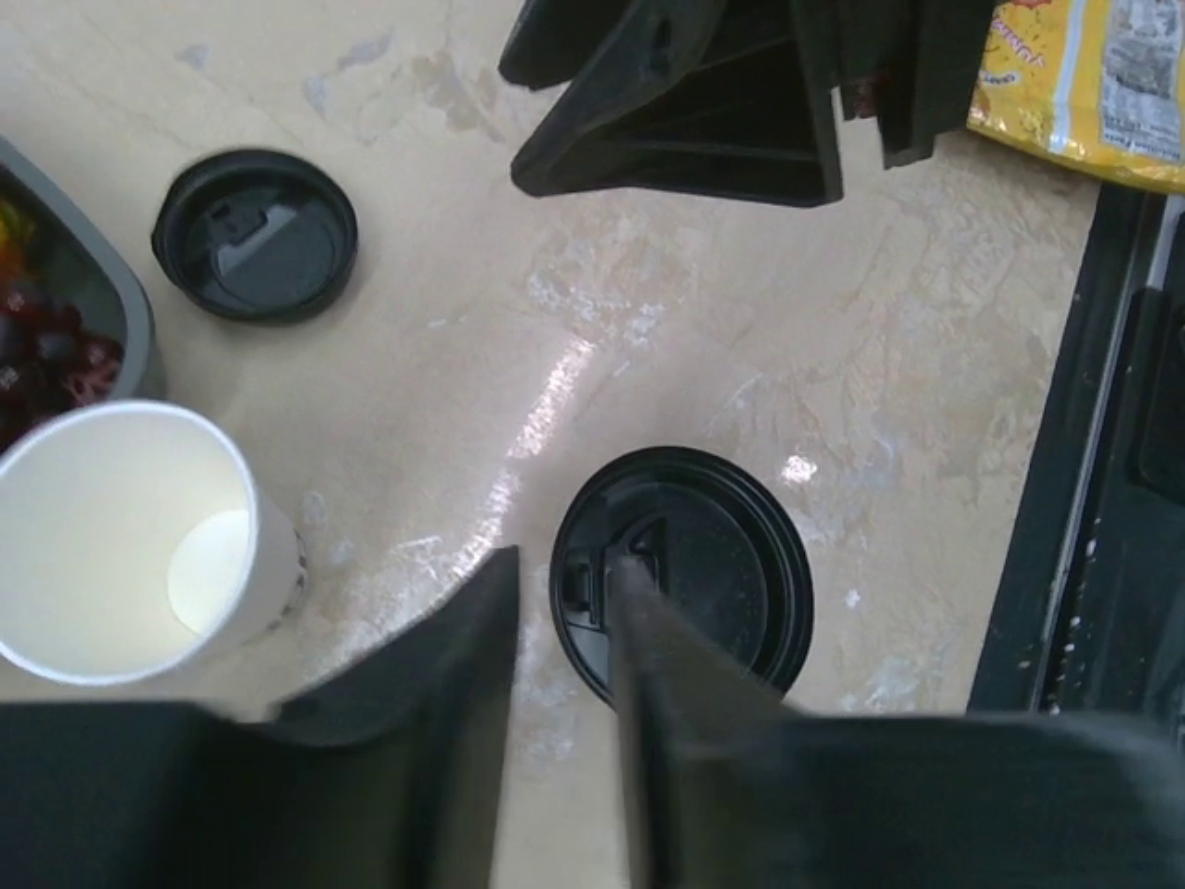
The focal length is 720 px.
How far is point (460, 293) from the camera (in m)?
0.383
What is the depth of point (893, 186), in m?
0.438
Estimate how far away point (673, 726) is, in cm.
6.5
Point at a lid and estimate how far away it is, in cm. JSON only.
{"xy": [256, 230], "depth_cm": 36.0}
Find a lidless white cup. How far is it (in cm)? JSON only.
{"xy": [150, 556], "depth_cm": 30.7}
